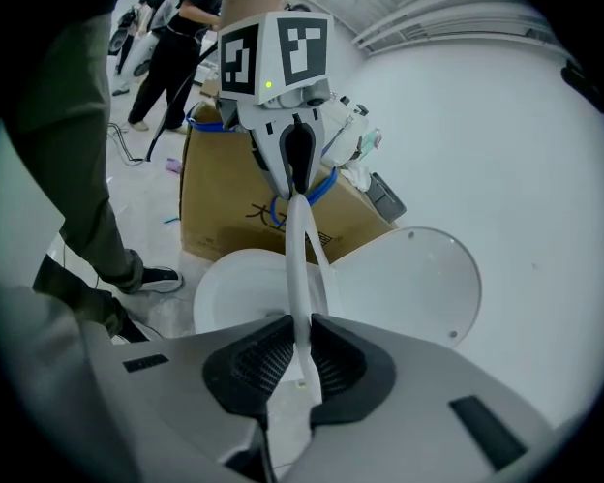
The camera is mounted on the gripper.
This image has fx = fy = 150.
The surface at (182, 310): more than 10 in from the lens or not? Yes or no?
yes
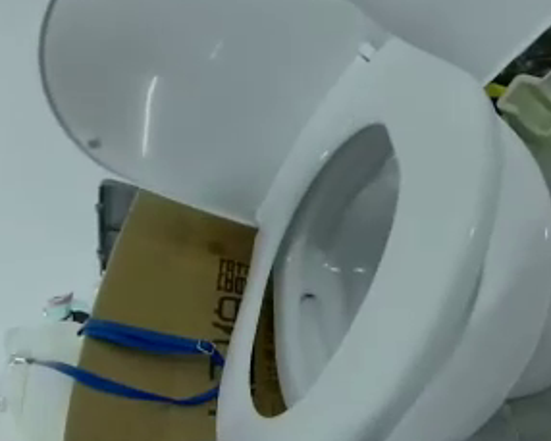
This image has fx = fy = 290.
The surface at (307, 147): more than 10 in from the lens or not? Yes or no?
yes
